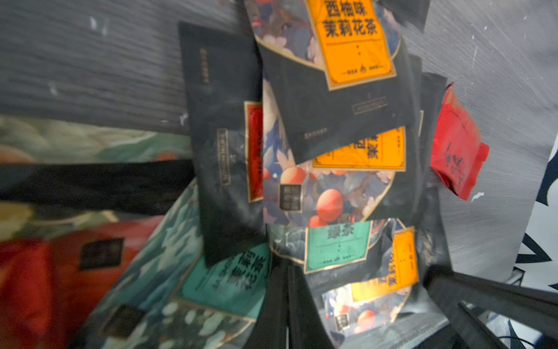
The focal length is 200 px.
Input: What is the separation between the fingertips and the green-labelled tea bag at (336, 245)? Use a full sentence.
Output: The green-labelled tea bag at (336, 245) sits 31 mm from the gripper's fingertips.
